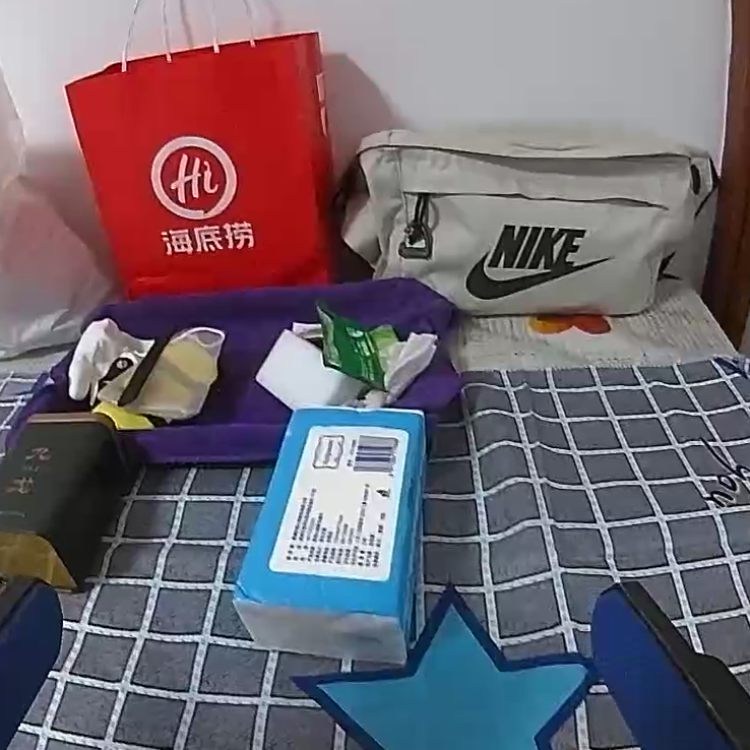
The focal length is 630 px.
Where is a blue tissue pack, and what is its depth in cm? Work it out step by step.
Position in the image: (340, 524)
Opposite edges: (252, 528), (420, 537)
Apparent size = √((420 − 252)² + (537 − 528)²) = 168 px
Actual size ≈ 9.5 cm
Depth = focal length × actual size / apparent size = 630 × 9.5 / 168 = 35.6 cm
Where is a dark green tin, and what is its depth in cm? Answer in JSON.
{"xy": [41, 500], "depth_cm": 37.2}
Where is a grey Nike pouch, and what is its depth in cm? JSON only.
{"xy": [528, 222], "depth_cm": 53.8}
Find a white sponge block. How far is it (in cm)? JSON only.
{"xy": [305, 363], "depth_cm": 48.3}
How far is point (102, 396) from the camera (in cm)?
48.3
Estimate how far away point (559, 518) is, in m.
0.39
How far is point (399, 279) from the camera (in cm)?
58.8
